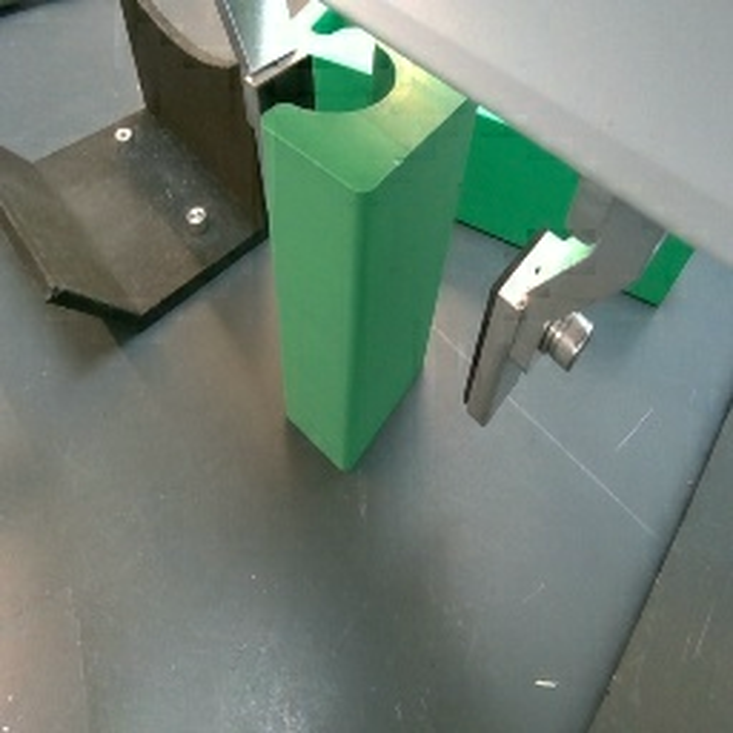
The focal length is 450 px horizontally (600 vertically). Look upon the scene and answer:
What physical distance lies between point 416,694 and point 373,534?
0.042m

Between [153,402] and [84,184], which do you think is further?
[84,184]

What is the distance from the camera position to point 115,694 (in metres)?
0.138

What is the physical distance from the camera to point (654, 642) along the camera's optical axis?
142 mm

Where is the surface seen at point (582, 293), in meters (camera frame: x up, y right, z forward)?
(0.012, 0.049, 0.097)

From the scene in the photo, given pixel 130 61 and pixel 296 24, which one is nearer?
pixel 296 24

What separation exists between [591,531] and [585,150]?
140 millimetres

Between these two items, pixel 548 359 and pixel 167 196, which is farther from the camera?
pixel 167 196

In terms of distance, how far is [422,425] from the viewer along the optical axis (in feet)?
0.628

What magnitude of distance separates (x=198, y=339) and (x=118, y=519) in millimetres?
68

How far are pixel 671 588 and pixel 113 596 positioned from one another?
19.1cm

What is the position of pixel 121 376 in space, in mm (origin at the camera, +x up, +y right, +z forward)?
(-3, -103, 194)

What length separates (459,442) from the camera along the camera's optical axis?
188 mm

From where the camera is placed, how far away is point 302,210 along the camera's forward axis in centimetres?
11.6

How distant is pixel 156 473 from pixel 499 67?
0.159 meters

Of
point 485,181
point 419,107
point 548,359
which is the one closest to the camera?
point 419,107

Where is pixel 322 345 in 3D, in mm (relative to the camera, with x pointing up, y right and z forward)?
(5, -11, 142)

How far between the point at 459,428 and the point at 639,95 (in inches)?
5.53

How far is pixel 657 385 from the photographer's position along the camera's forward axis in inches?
8.23

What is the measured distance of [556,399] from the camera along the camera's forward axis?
20.2 centimetres

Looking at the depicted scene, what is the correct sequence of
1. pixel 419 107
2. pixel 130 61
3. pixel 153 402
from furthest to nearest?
pixel 130 61, pixel 153 402, pixel 419 107

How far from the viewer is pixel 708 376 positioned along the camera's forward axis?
8.40 inches

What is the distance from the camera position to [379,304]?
131 mm
